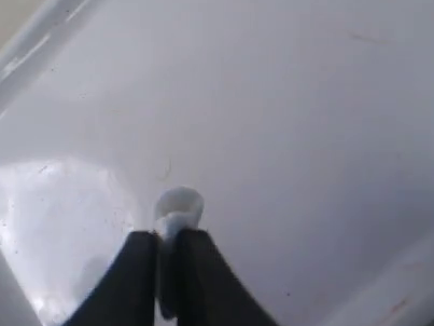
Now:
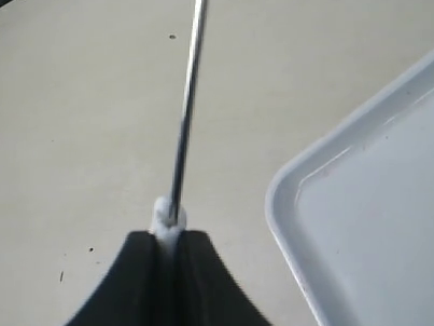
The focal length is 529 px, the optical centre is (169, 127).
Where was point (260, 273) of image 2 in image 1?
out of view
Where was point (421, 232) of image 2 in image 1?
[89, 186]
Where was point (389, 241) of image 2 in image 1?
[57, 203]
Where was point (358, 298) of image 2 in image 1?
[29, 281]
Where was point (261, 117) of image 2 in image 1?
out of view
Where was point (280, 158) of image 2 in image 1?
out of view
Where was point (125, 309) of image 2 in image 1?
on the gripper
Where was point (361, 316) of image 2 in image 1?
[33, 304]
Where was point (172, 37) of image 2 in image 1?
out of view
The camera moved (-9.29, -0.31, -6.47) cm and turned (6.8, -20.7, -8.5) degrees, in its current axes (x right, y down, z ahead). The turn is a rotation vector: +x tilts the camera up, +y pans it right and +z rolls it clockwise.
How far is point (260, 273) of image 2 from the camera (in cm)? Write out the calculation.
In image 1: out of view, so can't triangulate
Depth ≈ 34.8 cm
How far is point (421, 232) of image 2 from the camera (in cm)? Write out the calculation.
In image 1: (89, 186)
Lens distortion: small
Corrected for the turn = (89, 186) rotated by (-6.8, 20.7, 8.5) degrees = (269, 254)
Shift in x = 269 - 421 = -152 px
Pixels from centre = 269 - 169 = 100 px
Depth = (focal length × move right - pixels from centre × move ahead) / shift = (529 × (-9.29) - 100 × (-6.47)) / (-152) = (-4914.41 - (-647)) / (-152) = -4267.41 / (-152) = 28.1 cm
